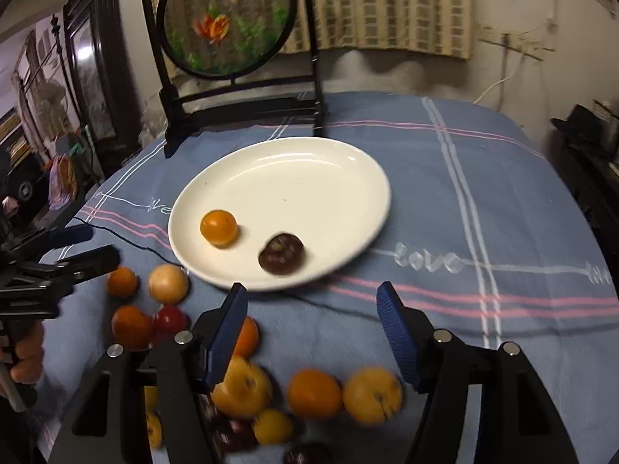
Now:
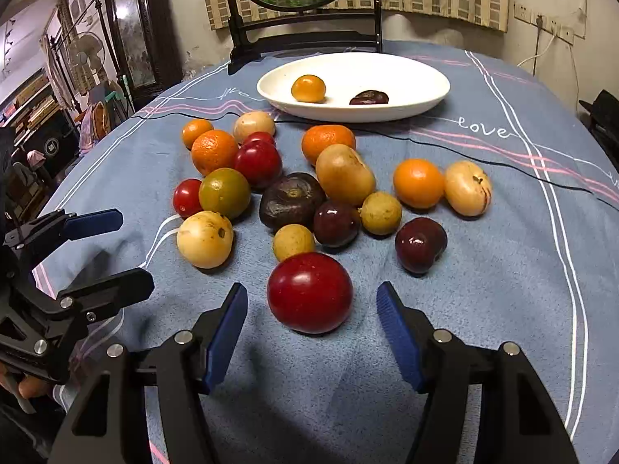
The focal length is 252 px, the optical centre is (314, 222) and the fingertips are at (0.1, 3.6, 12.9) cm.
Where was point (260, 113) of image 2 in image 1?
[172, 266]
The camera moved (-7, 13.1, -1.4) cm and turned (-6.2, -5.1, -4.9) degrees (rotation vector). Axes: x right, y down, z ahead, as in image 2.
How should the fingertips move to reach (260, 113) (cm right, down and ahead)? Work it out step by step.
In image 1: (172, 266)
Lens distortion: too large to triangulate
Estimated depth ≈ 24.8 cm
Right of the camera ≈ -5.8 cm
Down from the camera ≈ -11.8 cm
From the fingertips = (right, down, depth) − fingertips = (-5.8, -11.8, 24.8) − (0.1, 3.6, 12.9) = (-5.9, -15.4, 11.9) cm
Would the fingertips close on that exact spot? no
